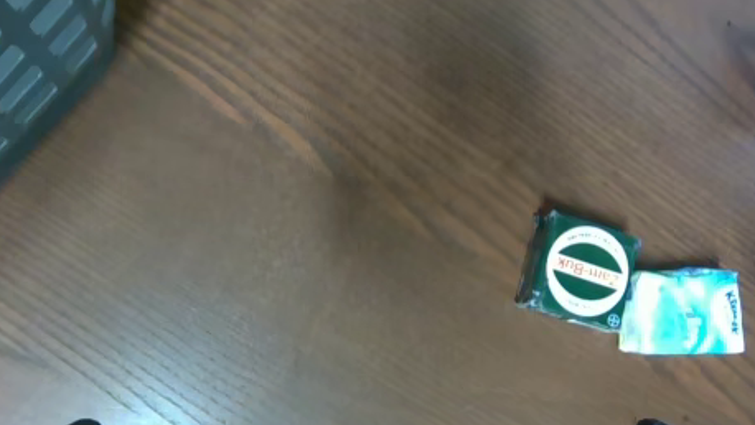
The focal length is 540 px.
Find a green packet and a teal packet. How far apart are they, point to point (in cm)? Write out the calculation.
Green packet: pixel (582, 252), depth ~ 33.2 cm
Teal packet: pixel (681, 320), depth ~ 33.2 cm
Difference in the image plane ~ 7.6 cm
Depth difference = 33.2 - 33.2 = 0.0 cm
Total distance = sqrt(difference in the image plane**2 + depth difference**2) = sqrt(7.6**2 + 0.0**2) = 7.6 cm
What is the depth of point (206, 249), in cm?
32.6
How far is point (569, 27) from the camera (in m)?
0.374
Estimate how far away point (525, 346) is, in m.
0.350
